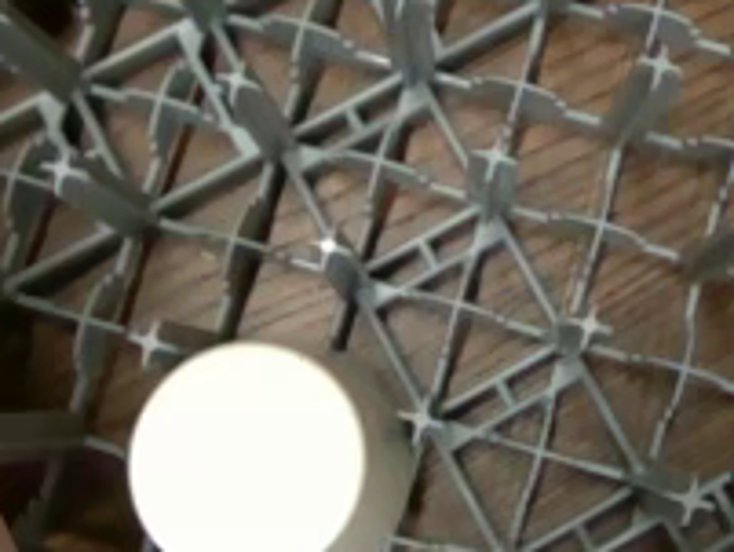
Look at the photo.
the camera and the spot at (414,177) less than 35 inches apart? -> Yes
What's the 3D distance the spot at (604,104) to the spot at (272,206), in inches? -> ~4.7 inches
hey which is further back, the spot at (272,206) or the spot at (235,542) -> It would be the spot at (272,206).
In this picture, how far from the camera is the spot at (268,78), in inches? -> About 16.4 inches.
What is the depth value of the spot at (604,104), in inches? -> About 15.9 inches.
